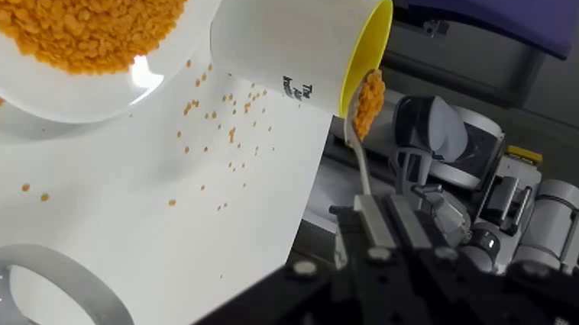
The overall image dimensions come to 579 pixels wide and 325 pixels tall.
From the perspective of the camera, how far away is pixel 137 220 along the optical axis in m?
0.338

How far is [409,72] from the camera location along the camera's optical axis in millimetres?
2721

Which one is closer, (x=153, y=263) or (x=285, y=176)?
(x=153, y=263)

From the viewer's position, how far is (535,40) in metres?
1.412

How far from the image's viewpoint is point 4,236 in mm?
235

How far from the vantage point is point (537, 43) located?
4.633 ft

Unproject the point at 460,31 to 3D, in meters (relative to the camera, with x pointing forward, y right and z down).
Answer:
(2.642, 0.854, -0.657)

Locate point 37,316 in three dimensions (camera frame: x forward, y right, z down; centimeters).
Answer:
(27.7, -13.6, 8.3)

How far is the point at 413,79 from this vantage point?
2.707 meters

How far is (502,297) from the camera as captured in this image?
0.102 metres

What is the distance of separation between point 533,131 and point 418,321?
269.8 centimetres

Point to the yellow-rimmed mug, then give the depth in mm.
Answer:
[294,33], 312 mm

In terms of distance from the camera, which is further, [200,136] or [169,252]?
[169,252]

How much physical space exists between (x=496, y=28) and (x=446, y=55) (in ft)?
4.216

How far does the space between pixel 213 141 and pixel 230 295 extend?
0.262m

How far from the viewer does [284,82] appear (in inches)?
13.00

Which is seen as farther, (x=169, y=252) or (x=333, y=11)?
(x=169, y=252)

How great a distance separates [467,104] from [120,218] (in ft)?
8.399
